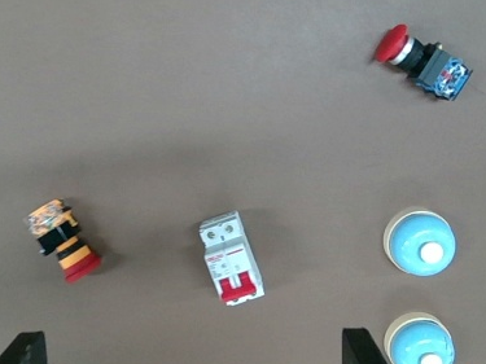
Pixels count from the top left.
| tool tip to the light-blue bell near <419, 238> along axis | 288mm |
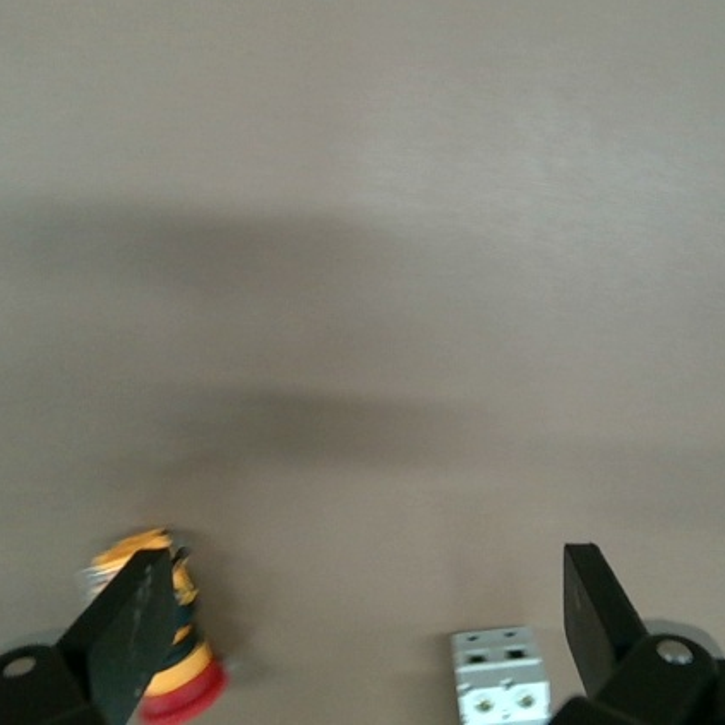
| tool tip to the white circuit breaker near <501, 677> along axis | 101mm |
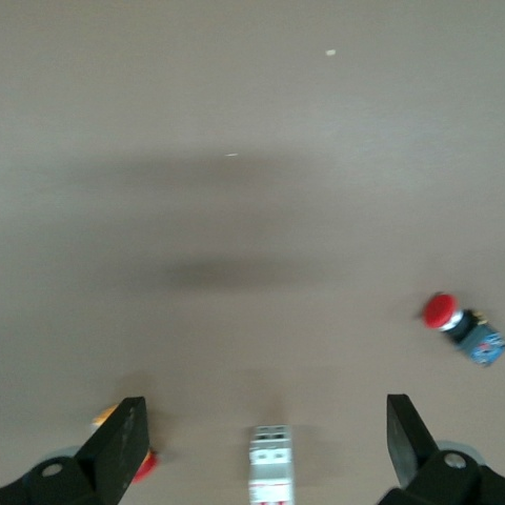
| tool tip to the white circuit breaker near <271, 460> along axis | 224mm |
